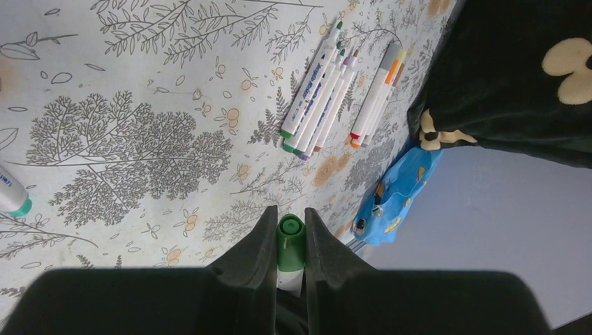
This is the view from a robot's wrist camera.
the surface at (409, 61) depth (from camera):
0.42 m
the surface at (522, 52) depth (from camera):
0.41 m
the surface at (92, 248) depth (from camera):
0.19 m
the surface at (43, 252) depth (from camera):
0.17 m
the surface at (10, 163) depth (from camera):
0.14 m
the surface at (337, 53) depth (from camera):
0.28 m
